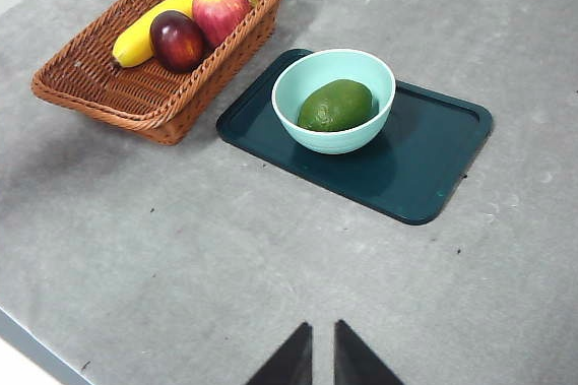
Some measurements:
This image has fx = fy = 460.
- Determine whether the pale teal ceramic bowl at pixel <333, 141> or the red-orange round fruit at pixel <219, 9> is closer to the camera.
= pale teal ceramic bowl
